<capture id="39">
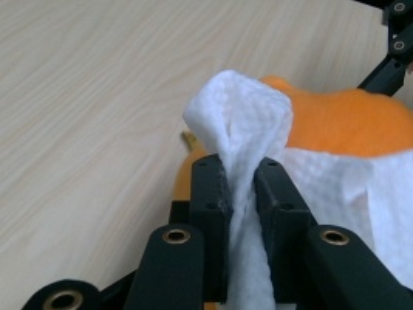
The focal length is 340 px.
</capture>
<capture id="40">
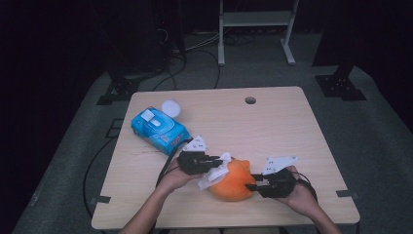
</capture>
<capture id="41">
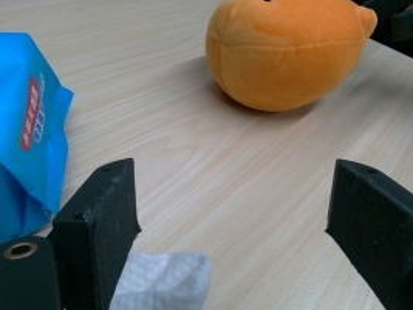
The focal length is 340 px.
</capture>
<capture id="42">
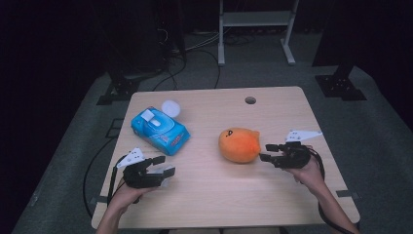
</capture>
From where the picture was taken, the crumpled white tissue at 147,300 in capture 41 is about 0.109 metres away.
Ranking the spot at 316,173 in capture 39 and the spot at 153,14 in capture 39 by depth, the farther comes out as the spot at 153,14 in capture 39.
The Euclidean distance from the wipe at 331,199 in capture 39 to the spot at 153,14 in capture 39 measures 0.305 metres.
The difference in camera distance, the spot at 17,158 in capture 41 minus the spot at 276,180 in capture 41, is -0.104 metres.
